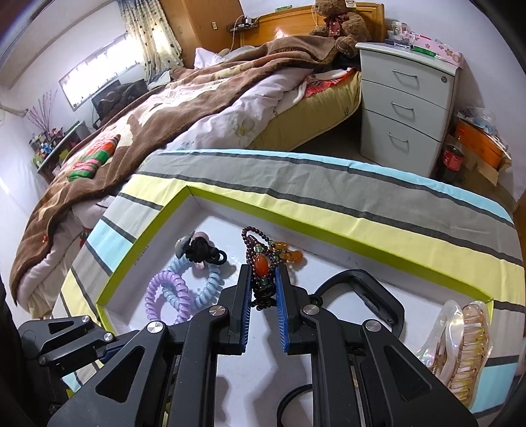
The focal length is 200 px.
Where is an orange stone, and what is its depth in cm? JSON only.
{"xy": [260, 261], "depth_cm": 12.2}
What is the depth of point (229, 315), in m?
0.08
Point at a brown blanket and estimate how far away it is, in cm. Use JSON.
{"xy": [148, 125], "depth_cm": 57.2}
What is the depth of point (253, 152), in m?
0.25
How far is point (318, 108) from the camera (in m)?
0.64
